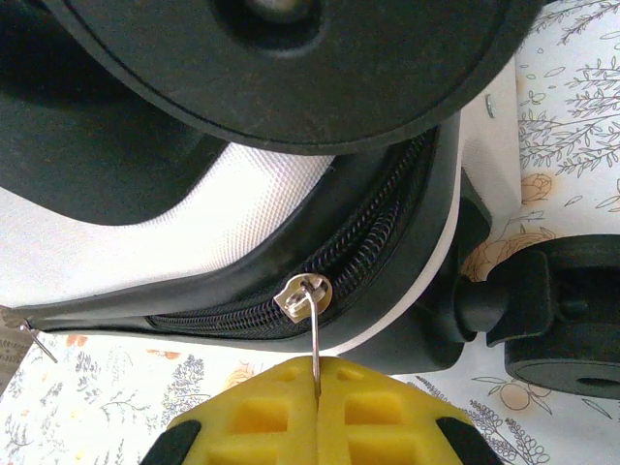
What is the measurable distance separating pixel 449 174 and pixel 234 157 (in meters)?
0.06

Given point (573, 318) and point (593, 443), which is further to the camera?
point (593, 443)

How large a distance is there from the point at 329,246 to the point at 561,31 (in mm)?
250

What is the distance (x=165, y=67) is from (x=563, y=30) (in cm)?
27.7

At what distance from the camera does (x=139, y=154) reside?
0.269ft

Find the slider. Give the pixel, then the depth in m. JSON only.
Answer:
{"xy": [302, 294], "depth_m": 0.090}

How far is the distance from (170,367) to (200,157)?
29.9 centimetres

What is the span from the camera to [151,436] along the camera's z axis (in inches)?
11.90

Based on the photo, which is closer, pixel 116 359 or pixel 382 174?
pixel 382 174

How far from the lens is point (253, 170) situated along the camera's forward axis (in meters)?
0.08

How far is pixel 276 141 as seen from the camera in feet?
0.21

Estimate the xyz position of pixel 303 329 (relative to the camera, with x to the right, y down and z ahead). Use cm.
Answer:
(-0.2, 2.5, 9.8)

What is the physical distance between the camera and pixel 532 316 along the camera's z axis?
117mm

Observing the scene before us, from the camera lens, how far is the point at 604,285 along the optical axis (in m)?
0.12

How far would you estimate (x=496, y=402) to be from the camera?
16.5 cm

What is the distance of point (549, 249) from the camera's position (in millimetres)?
128

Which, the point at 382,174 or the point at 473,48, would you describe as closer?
the point at 473,48

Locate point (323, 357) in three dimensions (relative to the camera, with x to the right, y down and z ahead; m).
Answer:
(0.002, 0.029, 0.088)
